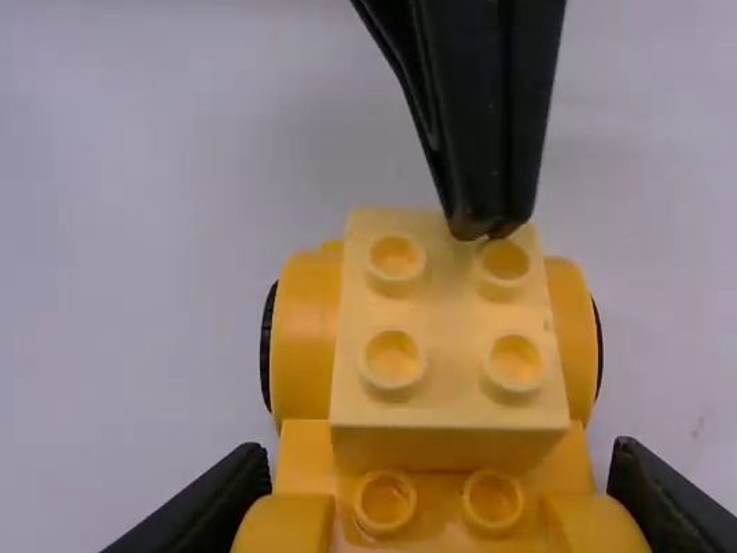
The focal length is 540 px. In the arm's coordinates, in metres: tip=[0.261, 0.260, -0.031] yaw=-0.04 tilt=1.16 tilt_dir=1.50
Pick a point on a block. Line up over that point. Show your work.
Block: at (448, 377)
Going straight down, the gripper lands at: (437, 472)
Error right in the image ≈ 0.000 m
Error up in the image ≈ 0.002 m
Image right, in the arm's axes = (cos(yaw), sin(yaw)) = (cos(-0.04), sin(-0.04)) = (0.999, -0.040)
Image up, in the arm's axes = (-sin(yaw), cos(yaw)) = (0.040, 0.999)
Move = error right * image right + error up * image up = 0.000 * (0.999, -0.040) + 0.002 * (0.040, 0.999) = (0.000, 0.002) m
Target = tip + move = (0.261, 0.260) + (0.000, 0.002) = (0.261, 0.262) m
Length of the move = sqrt(0.000^2 + 0.002^2) = 0.002 m
Lined up already (within 0.02 m)? 0.002 < 0.02, so yes
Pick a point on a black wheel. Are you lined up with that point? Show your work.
Black wheel: at (271, 296)
Going straight down, the gripper lands at: (437, 472)
Error right in the image ≈ -0.031 m
Error up in the image ≈ 0.024 m
Image right, in the arm's axes = (cos(yaw), sin(yaw)) = (cos(-0.04), sin(-0.04)) = (0.999, -0.040)
Image up, in the arm's axes = (-sin(yaw), cos(yaw)) = (0.040, 0.999)
Move = error right * image right + error up * image up = -0.031 * (0.999, -0.040) + 0.024 * (0.040, 0.999) = (-0.030, 0.025) m
Target = tip + move = (0.261, 0.260) + (-0.030, 0.025) = (0.231, 0.285) m
Length of the move = sqrt((-0.030)^2 + 0.025^2) = 0.039 m
Lined up (within 0.02 m)? 0.039 >= 0.02, so no
